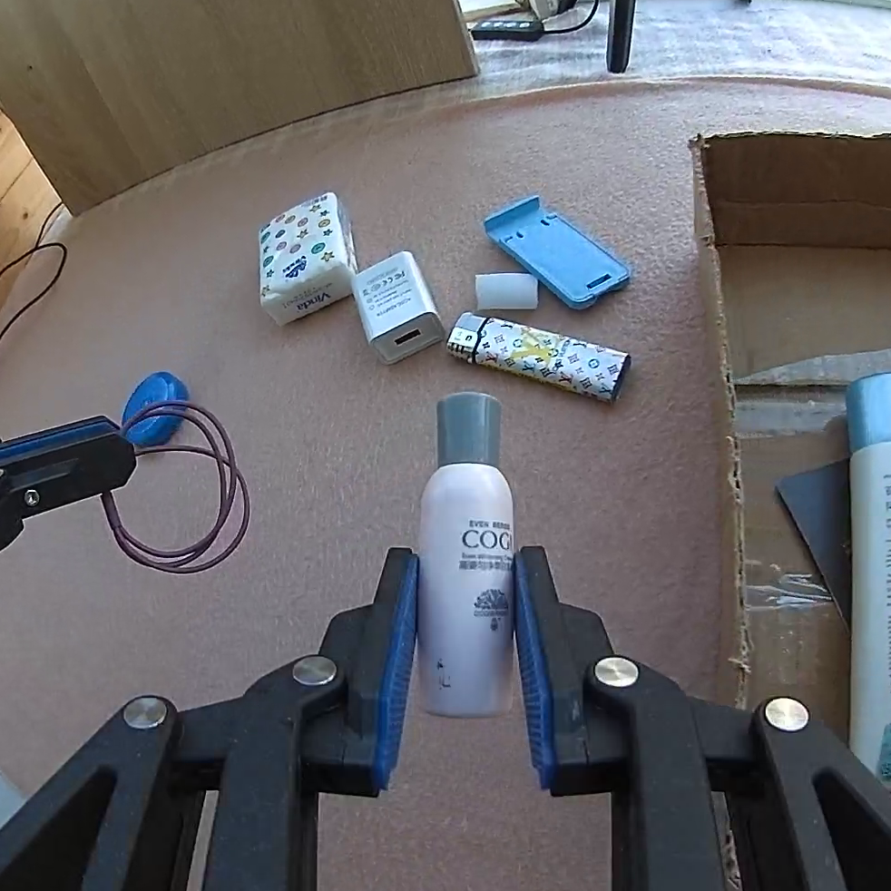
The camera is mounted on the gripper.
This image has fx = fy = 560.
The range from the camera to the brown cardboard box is 0.21 meters.
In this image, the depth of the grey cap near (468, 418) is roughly 0.12 meters.
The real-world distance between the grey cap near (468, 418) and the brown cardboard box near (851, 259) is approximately 0.22 meters.
